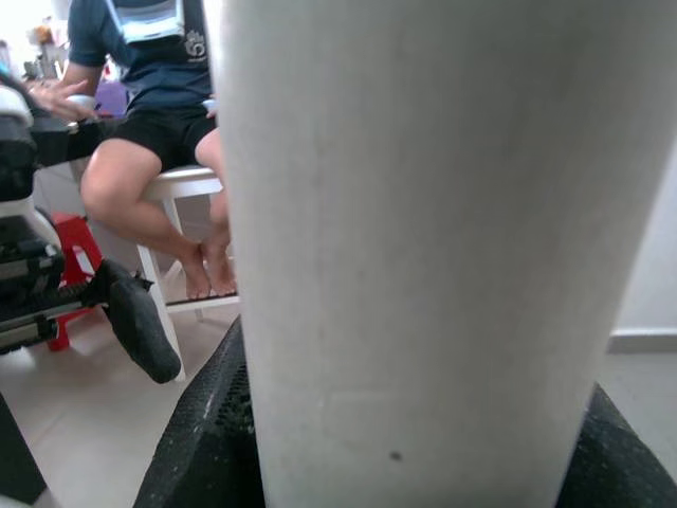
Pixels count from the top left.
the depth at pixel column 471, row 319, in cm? About 5.6cm from the camera.
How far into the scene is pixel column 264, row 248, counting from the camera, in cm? It's 6.1cm away.
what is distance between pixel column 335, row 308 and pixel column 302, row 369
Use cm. Roughly 1.2cm.
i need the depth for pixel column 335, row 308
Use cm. 5.9cm.
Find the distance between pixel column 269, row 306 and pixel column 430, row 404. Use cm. Looks like 2.7cm.
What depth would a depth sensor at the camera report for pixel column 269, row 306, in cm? I'd say 6.3cm.
